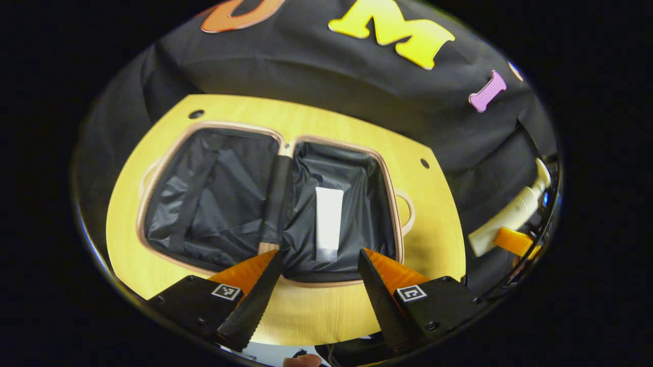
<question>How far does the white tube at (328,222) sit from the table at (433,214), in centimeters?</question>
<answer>37 cm</answer>
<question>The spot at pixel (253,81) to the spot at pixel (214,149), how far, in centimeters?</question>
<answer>30 cm</answer>
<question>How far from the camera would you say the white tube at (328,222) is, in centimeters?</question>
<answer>27 cm</answer>
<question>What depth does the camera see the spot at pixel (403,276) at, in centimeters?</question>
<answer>9 cm</answer>
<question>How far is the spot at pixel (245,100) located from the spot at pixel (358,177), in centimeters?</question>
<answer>43 cm</answer>
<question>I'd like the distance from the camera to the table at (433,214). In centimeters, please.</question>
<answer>42 cm</answer>
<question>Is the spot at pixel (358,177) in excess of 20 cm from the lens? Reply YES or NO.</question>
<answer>YES</answer>
